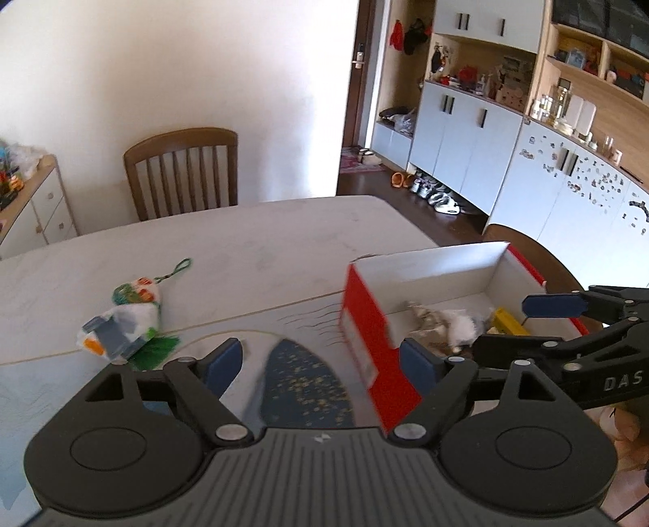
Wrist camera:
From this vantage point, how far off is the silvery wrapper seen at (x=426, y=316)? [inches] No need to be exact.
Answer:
The depth is 15 in.
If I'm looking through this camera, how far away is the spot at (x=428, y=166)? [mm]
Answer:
The spot at (x=428, y=166) sits about 2420 mm away.
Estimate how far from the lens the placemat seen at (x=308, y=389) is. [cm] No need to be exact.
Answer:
I'd say 33 cm.
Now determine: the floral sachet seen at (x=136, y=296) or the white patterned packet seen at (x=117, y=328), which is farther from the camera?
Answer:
Probably the floral sachet.
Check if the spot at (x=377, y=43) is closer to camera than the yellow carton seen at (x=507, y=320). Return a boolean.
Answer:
false
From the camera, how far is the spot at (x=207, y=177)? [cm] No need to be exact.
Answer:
Close to 114 cm.
